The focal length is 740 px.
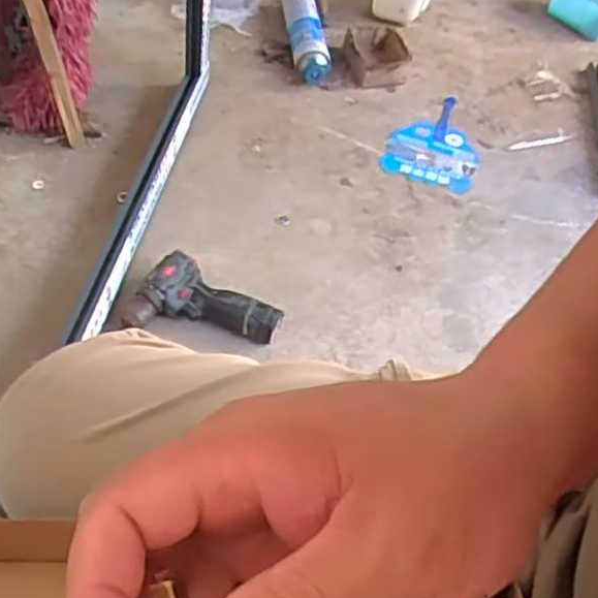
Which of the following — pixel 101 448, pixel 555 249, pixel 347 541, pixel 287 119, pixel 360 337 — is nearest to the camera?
pixel 347 541

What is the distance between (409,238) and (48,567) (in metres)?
0.99

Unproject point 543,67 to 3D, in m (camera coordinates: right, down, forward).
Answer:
(0.536, -0.514, 1.728)

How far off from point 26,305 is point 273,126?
614 millimetres

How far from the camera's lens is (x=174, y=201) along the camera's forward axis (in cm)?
122.6

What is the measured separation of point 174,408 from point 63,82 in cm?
105.0

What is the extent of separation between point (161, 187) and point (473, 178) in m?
0.59

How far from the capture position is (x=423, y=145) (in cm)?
144.7

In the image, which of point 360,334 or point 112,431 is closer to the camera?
point 112,431

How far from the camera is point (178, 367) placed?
0.40 metres

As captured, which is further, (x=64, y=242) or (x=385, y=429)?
(x=64, y=242)

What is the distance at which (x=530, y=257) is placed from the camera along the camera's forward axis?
1.28 meters

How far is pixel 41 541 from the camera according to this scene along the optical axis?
348 mm

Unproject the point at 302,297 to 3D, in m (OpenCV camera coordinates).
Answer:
(0.003, -0.001, 1.140)

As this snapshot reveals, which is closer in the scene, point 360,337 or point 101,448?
point 101,448

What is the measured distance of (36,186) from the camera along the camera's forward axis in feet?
4.09

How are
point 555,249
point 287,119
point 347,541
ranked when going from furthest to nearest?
point 287,119
point 555,249
point 347,541

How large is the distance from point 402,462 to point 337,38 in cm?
168.0

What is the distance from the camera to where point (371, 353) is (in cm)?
109.6

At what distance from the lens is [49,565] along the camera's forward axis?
352 millimetres

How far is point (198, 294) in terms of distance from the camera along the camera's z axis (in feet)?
3.46

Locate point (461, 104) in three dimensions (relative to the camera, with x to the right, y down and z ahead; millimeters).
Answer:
(326, -396, 1566)

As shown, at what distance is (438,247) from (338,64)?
0.54m
